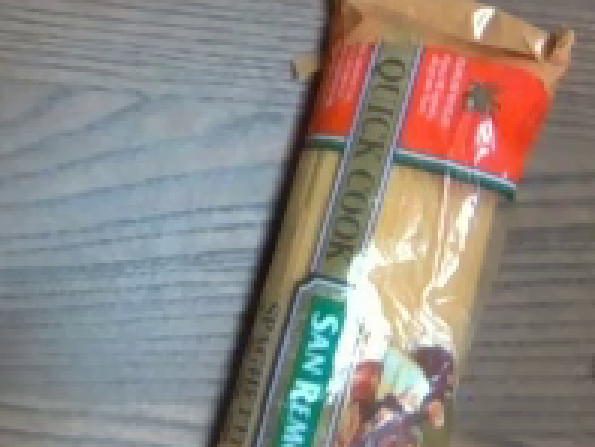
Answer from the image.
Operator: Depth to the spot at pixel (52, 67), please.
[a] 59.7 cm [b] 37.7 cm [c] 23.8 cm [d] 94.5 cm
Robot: b
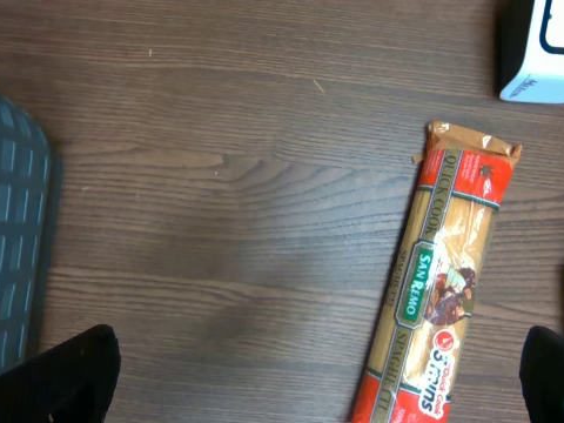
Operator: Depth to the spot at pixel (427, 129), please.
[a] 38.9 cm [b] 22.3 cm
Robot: a
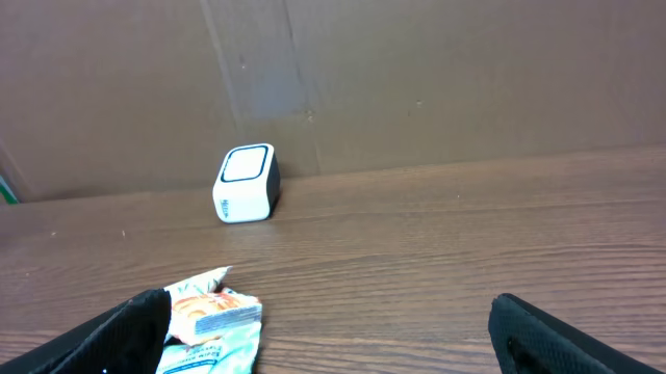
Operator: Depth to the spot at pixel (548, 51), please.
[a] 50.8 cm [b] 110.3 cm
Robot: a
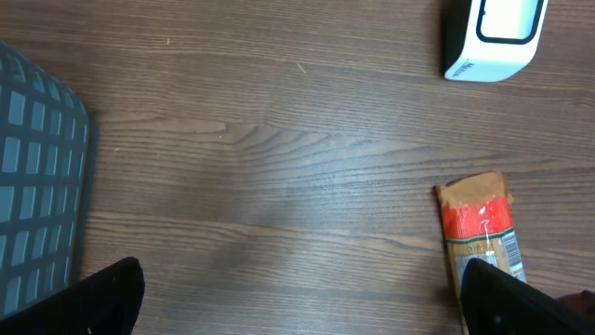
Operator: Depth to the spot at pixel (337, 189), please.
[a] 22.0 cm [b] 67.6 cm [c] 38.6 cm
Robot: c
